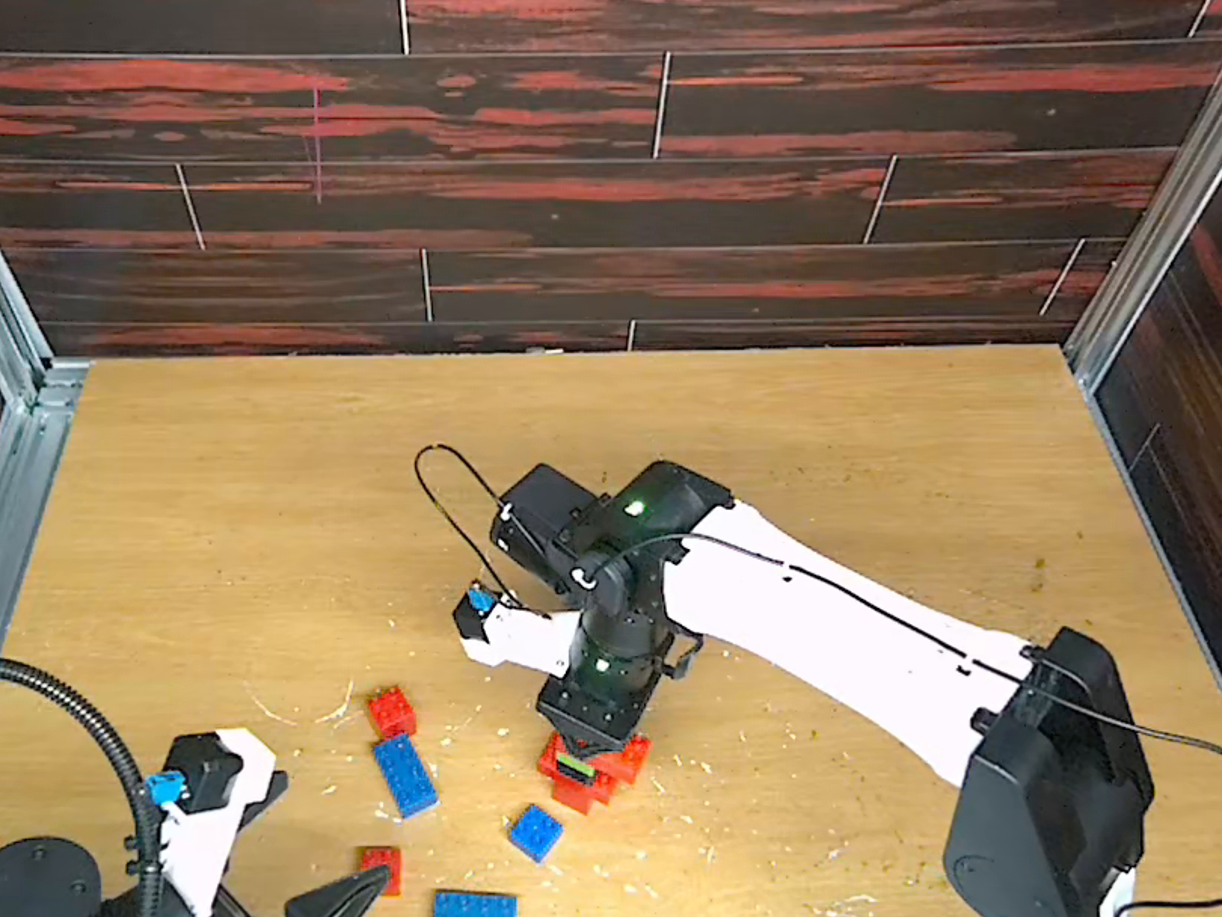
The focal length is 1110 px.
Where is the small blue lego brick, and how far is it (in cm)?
(536, 833), 88.4 cm
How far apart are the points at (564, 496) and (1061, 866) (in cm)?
33.4
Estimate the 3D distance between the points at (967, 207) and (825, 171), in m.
0.161
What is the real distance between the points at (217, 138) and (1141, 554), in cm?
97.8
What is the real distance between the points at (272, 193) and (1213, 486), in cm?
93.3
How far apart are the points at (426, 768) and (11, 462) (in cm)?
60.5
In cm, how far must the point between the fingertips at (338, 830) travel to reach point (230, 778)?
12.4
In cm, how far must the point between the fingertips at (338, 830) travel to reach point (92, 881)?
18.5
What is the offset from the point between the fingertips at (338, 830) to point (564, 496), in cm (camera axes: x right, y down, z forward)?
13.7, -19.9, 3.4
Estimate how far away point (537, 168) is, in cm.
103.3
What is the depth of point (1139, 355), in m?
1.175
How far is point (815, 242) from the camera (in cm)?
111.3
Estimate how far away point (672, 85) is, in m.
0.976
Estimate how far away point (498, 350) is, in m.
1.239
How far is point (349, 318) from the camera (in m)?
1.226
